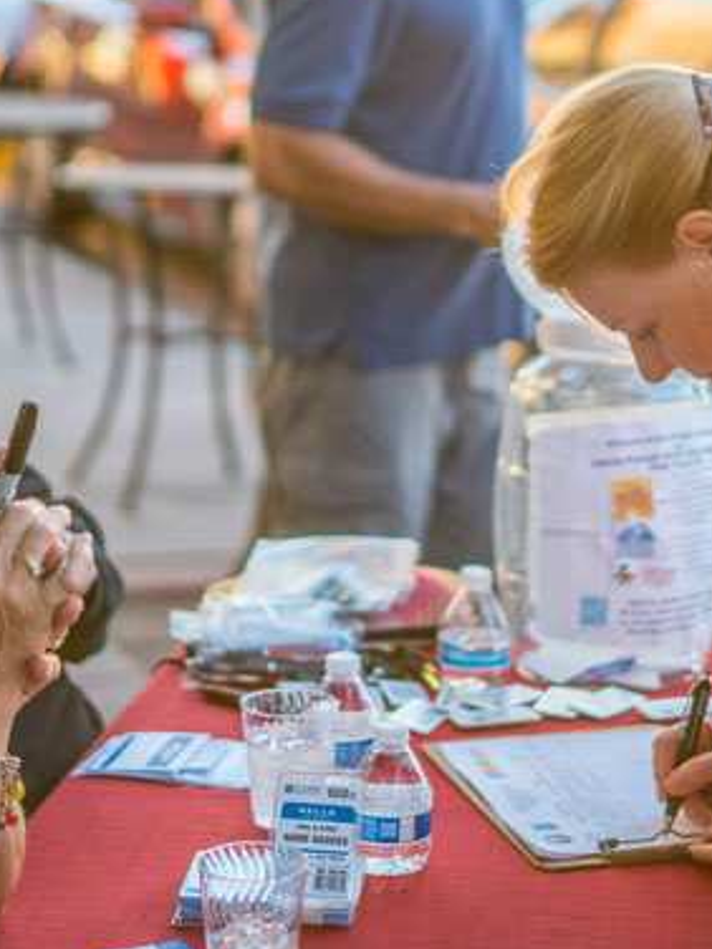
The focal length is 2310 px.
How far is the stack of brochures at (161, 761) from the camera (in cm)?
255.7
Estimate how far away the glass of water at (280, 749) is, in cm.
236.9
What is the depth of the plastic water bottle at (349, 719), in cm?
252.9
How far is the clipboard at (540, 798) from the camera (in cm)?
250.8
